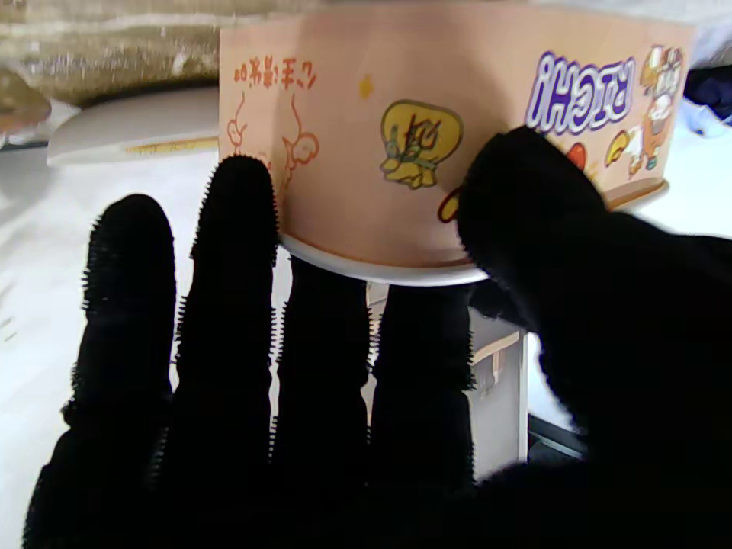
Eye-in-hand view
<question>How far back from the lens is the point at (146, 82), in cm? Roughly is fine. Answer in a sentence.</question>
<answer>The camera sees the point at (146, 82) at a depth of 25cm.</answer>
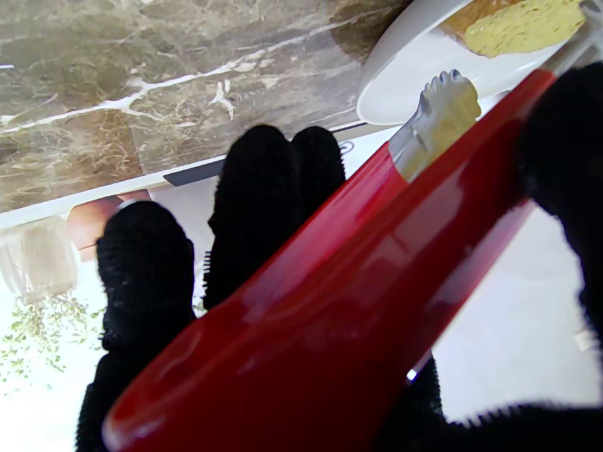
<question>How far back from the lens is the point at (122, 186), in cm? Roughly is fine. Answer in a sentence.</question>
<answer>The camera sees the point at (122, 186) at a depth of 45cm.</answer>
